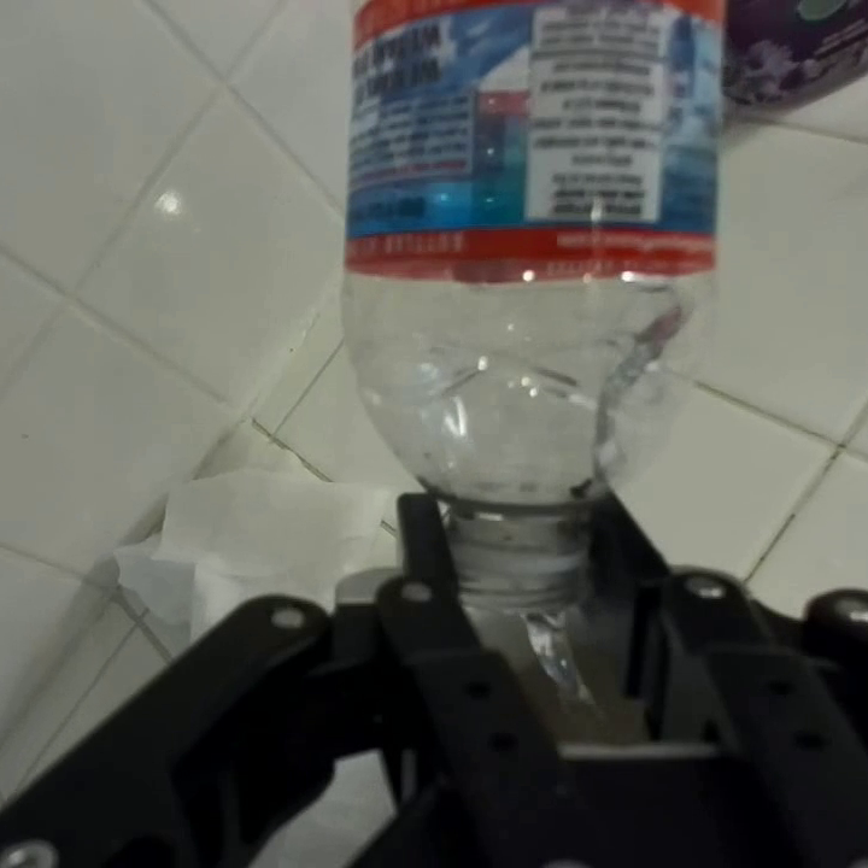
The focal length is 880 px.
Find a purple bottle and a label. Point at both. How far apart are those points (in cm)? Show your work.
Purple bottle: pixel (803, 44), depth ≈ 32.2 cm
Label: pixel (534, 118), depth ≈ 12.9 cm
Difference across the image ≈ 16.8 cm
Depth difference = 32.2 − 12.9 = 19.3 cm
Straight-line distance = √(difference across the image² + depth difference²) = √(16.8² + 19.3²) = 25.6 cm
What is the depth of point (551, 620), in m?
0.155
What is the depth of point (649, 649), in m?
0.135
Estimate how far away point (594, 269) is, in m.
0.135
